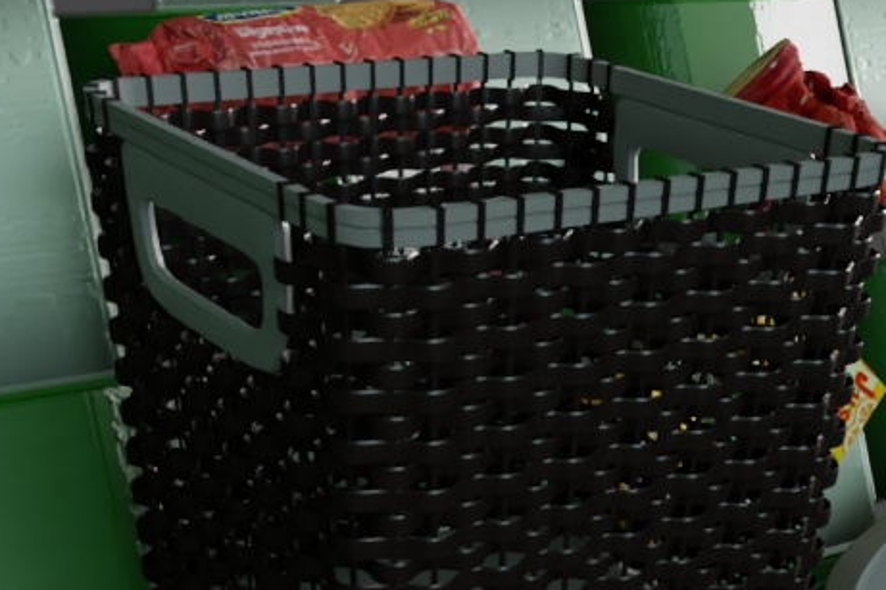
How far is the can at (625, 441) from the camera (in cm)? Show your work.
Edges: (629, 343), (628, 534)
Actual size ≈ 10.1 cm
Size in pixels = √((629 - 628)² + (534 - 343)²) = 191 px
Focal length ≈ 1760 px
Distance from the camera = focal length · actual size / size in pixels = 1760 · 10.1 / 191 = 93.1 cm
